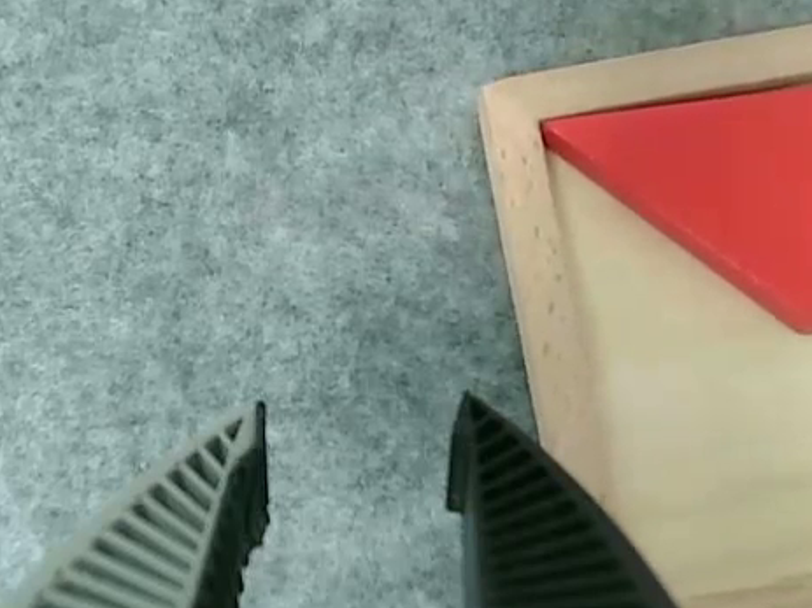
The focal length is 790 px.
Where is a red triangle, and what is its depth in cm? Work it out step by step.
Pixel: (758, 184)
Edge pixels: (727, 95), (756, 301)
Size in pixels = √((756 - 727)² + (301 - 95)²) = 208 px
Real size ≈ 4.3 cm
Distance = focal length × real size / size in pixels = 790 × 4.3 / 208 = 16.3 cm
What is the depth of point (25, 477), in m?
0.174
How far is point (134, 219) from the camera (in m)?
0.175
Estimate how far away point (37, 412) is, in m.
0.175
